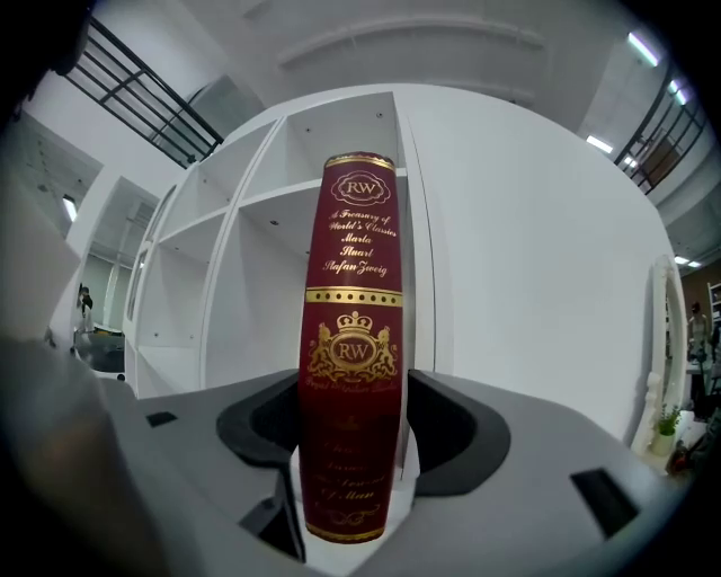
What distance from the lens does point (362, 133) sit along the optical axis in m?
0.36

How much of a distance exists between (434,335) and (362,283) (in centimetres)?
8.5

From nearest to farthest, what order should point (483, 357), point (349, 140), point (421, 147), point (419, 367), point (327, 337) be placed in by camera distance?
point (327, 337), point (419, 367), point (421, 147), point (483, 357), point (349, 140)

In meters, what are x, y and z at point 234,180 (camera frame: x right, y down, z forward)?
(-0.481, -0.410, 0.509)

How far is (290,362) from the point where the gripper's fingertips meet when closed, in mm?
334

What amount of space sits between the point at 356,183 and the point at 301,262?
357 mm

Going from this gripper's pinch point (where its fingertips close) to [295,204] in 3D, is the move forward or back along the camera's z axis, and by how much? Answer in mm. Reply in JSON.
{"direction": "forward", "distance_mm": 129}

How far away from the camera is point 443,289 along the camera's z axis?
0.14 metres

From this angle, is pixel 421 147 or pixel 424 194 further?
pixel 421 147

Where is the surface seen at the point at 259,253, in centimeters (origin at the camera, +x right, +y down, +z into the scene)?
(-18.4, -6.3, 28.6)

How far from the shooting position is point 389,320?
8.9 centimetres

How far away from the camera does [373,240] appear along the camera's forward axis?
93 millimetres

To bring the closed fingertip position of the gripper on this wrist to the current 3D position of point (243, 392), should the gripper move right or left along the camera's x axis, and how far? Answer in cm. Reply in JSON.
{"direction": "left", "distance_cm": 4.5}

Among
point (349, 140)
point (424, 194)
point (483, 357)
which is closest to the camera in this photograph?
point (424, 194)

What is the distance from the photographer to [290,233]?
0.32 m

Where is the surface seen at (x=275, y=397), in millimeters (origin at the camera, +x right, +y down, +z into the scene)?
(-39, 51, 66)

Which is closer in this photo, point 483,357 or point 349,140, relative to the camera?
point 483,357

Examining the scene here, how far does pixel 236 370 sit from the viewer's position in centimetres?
22.4

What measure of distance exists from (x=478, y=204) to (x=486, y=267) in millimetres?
176

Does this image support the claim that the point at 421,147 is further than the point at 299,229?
No

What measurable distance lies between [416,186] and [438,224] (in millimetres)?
53

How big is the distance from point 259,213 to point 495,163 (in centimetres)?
66.0

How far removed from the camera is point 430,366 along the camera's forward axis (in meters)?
0.12

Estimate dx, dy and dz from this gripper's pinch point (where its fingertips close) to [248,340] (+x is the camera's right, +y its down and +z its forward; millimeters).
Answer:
(-184, 40, 150)

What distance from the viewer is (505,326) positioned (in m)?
0.29

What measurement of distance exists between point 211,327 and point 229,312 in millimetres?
37

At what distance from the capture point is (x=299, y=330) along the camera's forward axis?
0.42 metres
